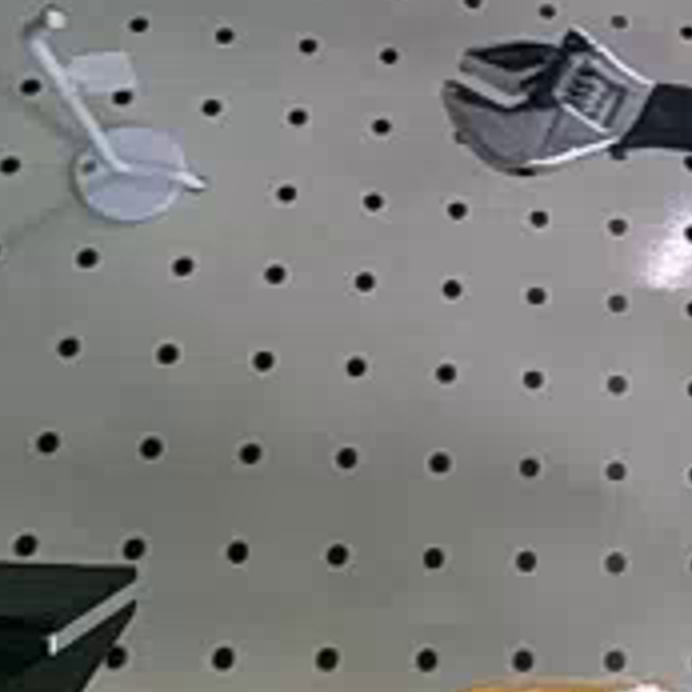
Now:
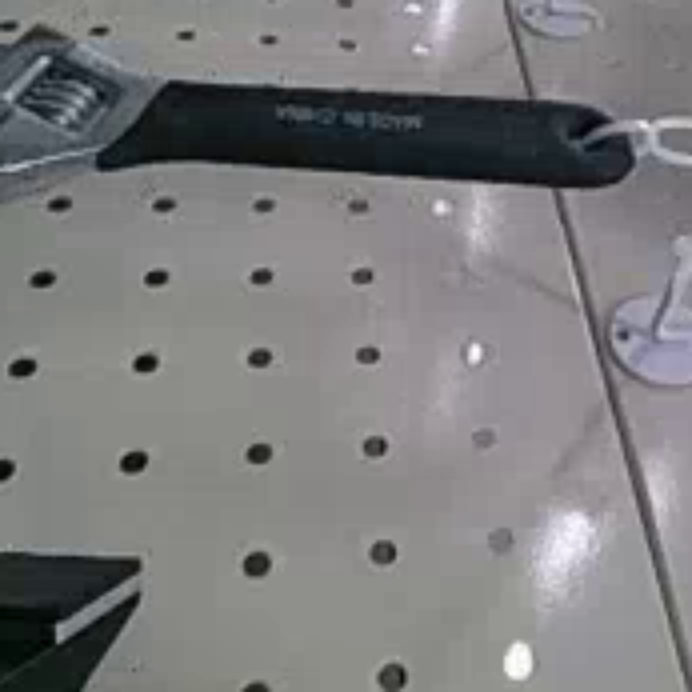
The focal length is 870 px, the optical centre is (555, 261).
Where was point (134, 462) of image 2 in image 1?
[530, 294]
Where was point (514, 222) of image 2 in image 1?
out of view
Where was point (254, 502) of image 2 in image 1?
[611, 339]
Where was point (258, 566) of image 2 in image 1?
[613, 385]
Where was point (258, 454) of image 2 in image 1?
[613, 302]
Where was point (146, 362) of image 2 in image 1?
[534, 215]
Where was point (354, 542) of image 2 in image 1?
[676, 379]
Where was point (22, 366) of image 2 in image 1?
[451, 206]
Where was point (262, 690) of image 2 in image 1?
[615, 467]
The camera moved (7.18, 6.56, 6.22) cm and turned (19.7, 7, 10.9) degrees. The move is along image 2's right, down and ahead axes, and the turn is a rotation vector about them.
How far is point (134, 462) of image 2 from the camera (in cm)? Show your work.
In image 1: (530, 294)
Lens distortion: small
Without the rotation = (530, 294) rotated by (-19.7, -7, -10.9) degrees = (454, 626)
Disparity in x = 454 - 134 = 320 px
Pixels from centre = 454 - 555 = -101 px
Depth = (focal length * move right - pixels from centre * move ahead) / disparity = (870 * 7.18 - (-101) * 6.22) / 320 = (6246.6 - (-628.22)) / 320 = 6874.82 / 320 = 21.5 cm
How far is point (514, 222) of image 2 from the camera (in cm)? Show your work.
In image 1: out of view, so can't triangulate
Estimated depth: about 29.2 cm
